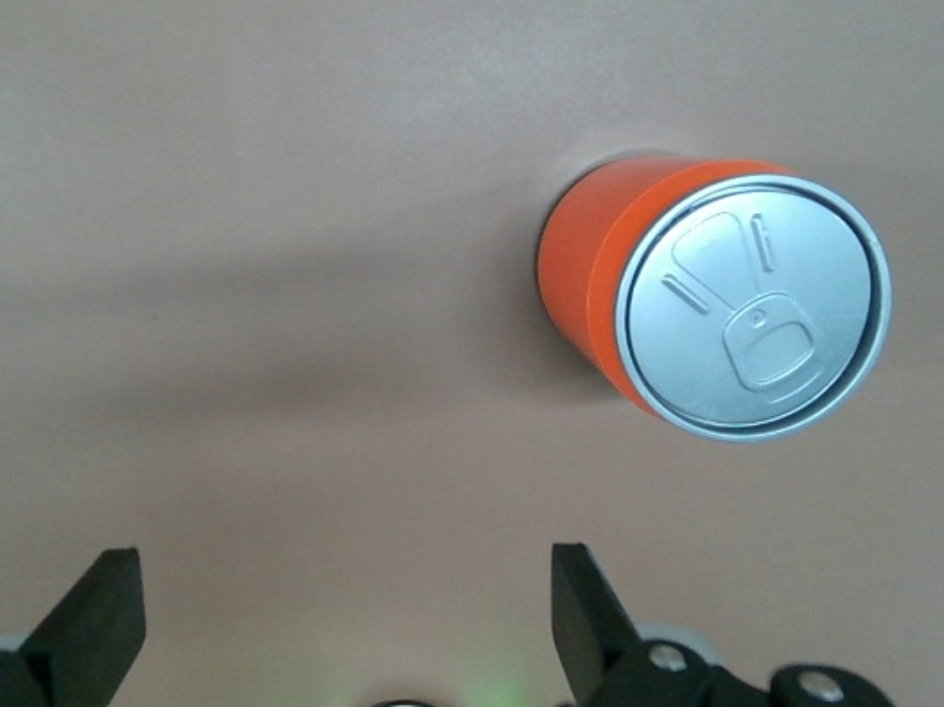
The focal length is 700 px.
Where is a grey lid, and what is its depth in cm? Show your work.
Location: (754, 300)
Endpoints: (653, 407), (851, 209)
Size in pixels = √((851 − 653)² + (407 − 209)²) = 280 px
Actual size ≈ 16.3 cm
Depth = focal length × actual size ÷ size in pixels = 700 × 16.3 ÷ 280 = 40.8 cm
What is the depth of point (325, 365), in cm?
64.0
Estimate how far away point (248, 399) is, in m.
0.65
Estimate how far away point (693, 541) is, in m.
0.67
